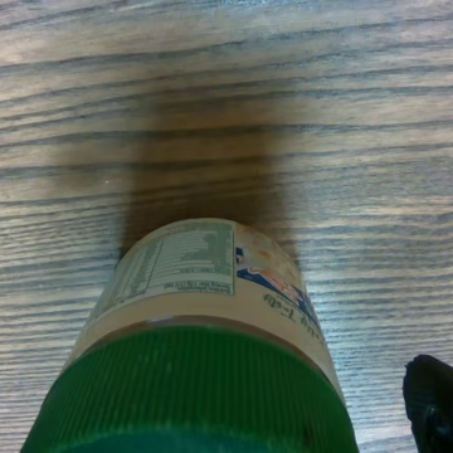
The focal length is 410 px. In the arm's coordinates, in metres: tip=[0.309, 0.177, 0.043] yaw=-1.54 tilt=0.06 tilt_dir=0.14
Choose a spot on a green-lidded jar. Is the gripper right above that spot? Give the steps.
Green-lidded jar: at (198, 373)
Going straight down, the gripper lands at: (211, 273)
Error right in the image ~ -0.001 m
Error up in the image ~ 0.020 m, ignoring height (the point only appears below the landing spot because of the viewpoint)
Image right, in the arm's axes = (cos(yaw), sin(yaw)) = (cos(-1.54), sin(-1.54)) = (0.031, -1.000)
Image up, in the arm's axes = (-sin(yaw), cos(yaw)) = (1.000, 0.031)
Move = error right * image right + error up * image up = -0.001 * (0.031, -1.000) + 0.020 * (1.000, 0.031) = (0.020, 0.002) m
Target = tip + move = (0.309, 0.177) + (0.020, 0.002) = (0.329, 0.179) m
Length of the move = sqrt(0.020**2 + 0.002**2) = 0.02010 m
Lined up (within 0.02 m)? 0.02010 >= 0.02, so no
